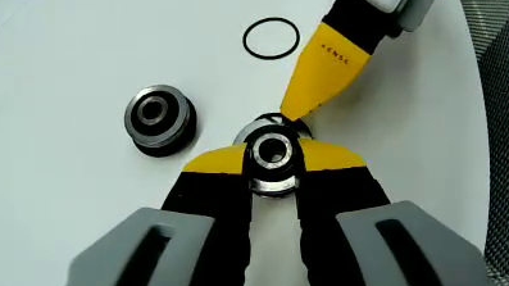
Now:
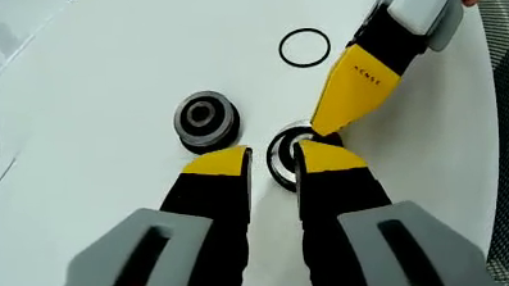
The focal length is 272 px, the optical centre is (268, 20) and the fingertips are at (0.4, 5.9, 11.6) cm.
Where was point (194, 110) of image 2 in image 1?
[145, 107]
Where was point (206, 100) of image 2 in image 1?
[159, 95]
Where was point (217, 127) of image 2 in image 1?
[170, 125]
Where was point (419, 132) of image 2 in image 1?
[394, 119]
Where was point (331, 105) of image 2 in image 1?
[298, 90]
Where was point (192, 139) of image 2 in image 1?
[144, 139]
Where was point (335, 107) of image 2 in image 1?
[302, 91]
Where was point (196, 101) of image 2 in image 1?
[148, 97]
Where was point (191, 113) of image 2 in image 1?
[142, 110]
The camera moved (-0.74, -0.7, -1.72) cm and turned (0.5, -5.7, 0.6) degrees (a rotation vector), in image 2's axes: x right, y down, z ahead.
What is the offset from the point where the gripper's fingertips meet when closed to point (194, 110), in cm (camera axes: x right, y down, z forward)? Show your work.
In image 1: (145, 107)
Lens distortion: too large to triangulate
Depth ≈ 16.9 cm
Right of the camera ≈ -5.0 cm
Down from the camera ≈ 6.0 cm
Offset = (right, down, depth) − fingertips = (-5.0, 6.0, 16.9) − (0.4, 5.9, 11.6) = (-5.4, 0.1, 5.3) cm
Between the fingers? no
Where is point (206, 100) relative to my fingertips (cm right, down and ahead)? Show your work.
In image 1: (159, 95)
Lens distortion: too large to triangulate
Depth ≈ 17.7 cm
Right of the camera ≈ -4.2 cm
Down from the camera ≈ 5.4 cm
Offset = (right, down, depth) − fingertips = (-4.2, 5.4, 17.7) − (0.4, 5.9, 11.6) = (-4.6, -0.5, 6.1) cm
Between the fingers? no
